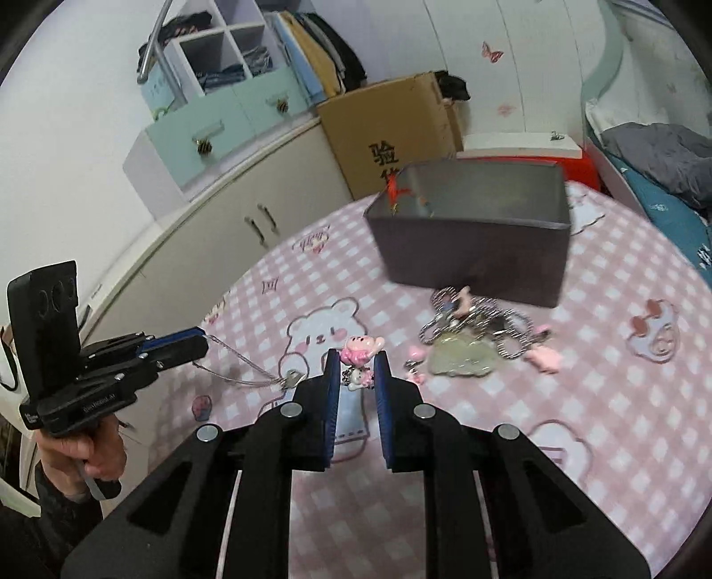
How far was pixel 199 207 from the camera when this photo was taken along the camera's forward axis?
640 millimetres

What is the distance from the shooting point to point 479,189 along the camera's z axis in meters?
0.216

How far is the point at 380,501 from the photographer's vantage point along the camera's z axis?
117 mm

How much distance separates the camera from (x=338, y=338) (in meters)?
0.212

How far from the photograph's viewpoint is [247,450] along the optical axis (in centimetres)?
6.1

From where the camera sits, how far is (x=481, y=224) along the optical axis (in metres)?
0.145

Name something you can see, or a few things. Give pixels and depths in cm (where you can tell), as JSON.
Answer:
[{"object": "grey box", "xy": [472, 241], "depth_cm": 15.7}, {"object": "chain necklace", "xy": [240, 363]}, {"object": "pink charm", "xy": [361, 350], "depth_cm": 13.1}]

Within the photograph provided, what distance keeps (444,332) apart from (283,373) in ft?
0.413

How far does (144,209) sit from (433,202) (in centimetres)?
117.1

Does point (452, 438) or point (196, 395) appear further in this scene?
point (196, 395)

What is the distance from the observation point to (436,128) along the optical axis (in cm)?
84.4

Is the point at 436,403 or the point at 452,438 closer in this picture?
the point at 452,438

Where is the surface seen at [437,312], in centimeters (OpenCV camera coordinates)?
(6.0, 1.7, 19.5)

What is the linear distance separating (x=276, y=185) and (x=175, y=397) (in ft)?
2.590

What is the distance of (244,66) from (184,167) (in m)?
0.511

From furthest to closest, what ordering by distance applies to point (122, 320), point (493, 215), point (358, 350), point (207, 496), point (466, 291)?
point (122, 320), point (493, 215), point (466, 291), point (358, 350), point (207, 496)

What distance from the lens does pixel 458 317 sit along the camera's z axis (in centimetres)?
17.5

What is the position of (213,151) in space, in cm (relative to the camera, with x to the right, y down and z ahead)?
(-46.3, -45.2, 73.1)
